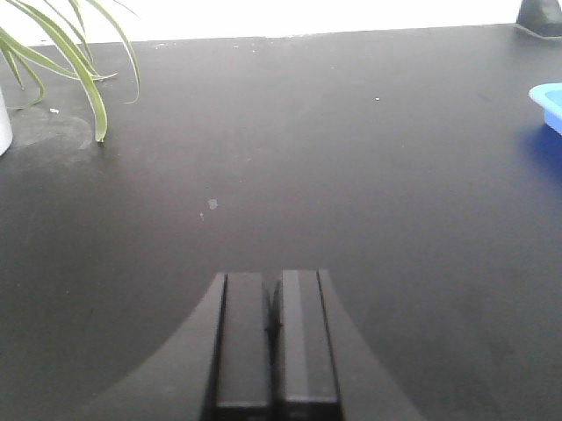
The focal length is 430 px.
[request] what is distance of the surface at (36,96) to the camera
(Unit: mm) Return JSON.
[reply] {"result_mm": 584}
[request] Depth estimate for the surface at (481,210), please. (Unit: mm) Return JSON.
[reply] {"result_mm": 352}
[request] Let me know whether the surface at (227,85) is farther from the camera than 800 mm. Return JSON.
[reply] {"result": false}
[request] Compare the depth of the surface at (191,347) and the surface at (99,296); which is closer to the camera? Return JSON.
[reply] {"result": "surface at (191,347)"}
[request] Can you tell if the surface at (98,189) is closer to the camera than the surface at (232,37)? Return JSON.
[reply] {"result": true}
